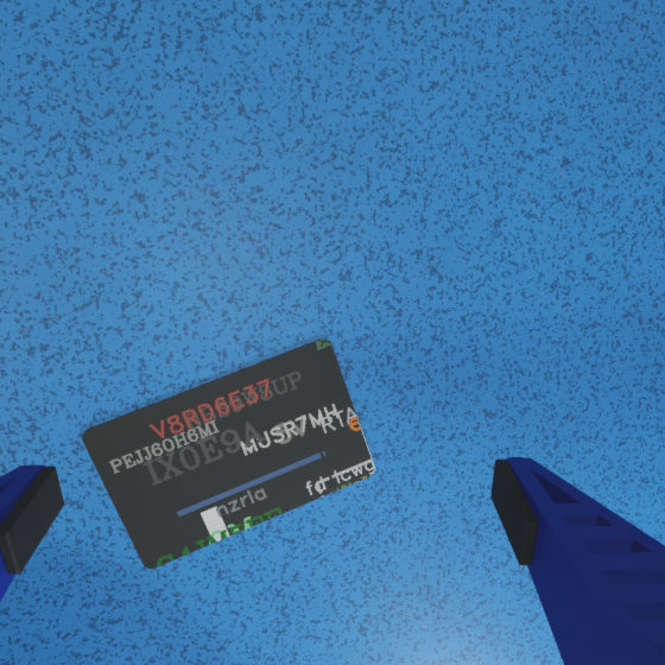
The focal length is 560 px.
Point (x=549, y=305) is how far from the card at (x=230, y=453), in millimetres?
125 mm
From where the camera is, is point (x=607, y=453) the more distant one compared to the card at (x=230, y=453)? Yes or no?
Yes
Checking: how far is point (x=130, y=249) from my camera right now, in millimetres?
173 mm
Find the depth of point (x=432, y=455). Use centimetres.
20.6 cm
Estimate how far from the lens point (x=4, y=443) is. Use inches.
6.9 in
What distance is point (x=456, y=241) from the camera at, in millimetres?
193 mm
